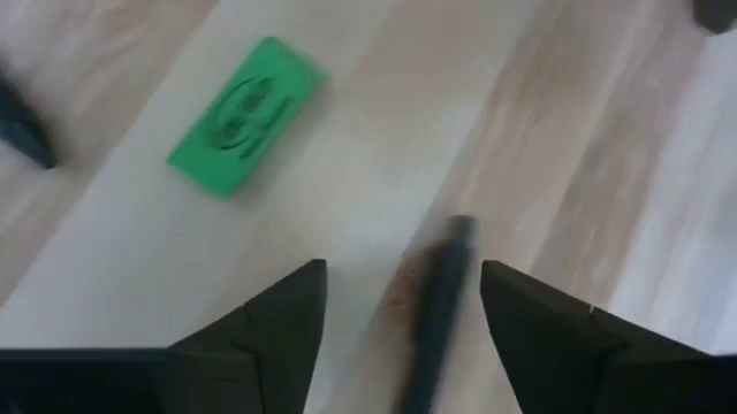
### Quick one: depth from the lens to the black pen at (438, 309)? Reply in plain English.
Somewhere near 0.122 m.

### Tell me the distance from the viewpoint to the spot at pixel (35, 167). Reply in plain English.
Roughly 0.097 m.

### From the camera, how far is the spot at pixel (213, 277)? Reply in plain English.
0.106 m from the camera.

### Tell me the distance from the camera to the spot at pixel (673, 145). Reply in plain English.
0.150 m.

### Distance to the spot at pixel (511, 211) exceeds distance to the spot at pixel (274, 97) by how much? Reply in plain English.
Around 0.024 m deeper.

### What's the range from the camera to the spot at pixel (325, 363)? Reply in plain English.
The depth is 0.112 m.

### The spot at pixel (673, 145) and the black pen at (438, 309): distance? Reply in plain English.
About 0.120 m apart.

